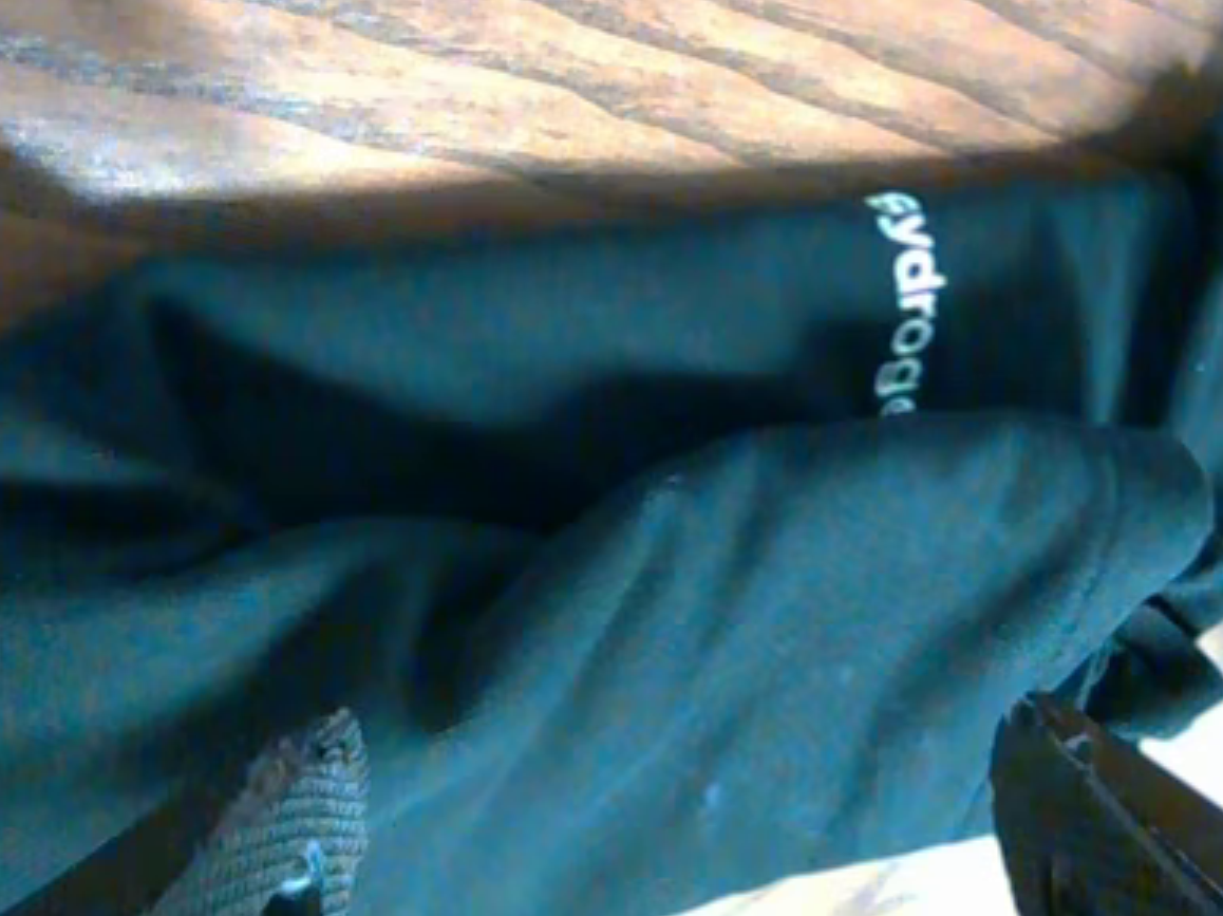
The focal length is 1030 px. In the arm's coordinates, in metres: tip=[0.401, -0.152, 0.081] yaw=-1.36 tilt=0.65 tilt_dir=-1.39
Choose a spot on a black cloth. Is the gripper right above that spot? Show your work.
Black cloth: at (489, 492)
Going straight down, the gripper lands at: (352, 413)
Gap right in the picture ≈ 0.020 m
Gap up in the picture ≈ -0.021 m
Picture right, in the arm's axes = (cos(yaw), sin(yaw)) = (cos(-1.36), sin(-1.36)) = (0.209, -0.978)
Picture up, in the arm's axes = (-sin(yaw), cos(yaw)) = (0.978, 0.209)
Move = gap right × picture right + gap up × picture up = 0.020 × (0.209, -0.978) + (-0.021) × (0.978, 0.209) = (-0.016, -0.024) m
Target = tip + move = (0.401, -0.152) + (-0.016, -0.024) = (0.385, -0.176) m
Distance to move = √((-0.016)² + (-0.024)²) = 0.029 m
Lined up (within 0.02 m)? 0.029 ≥ 0.02, so no
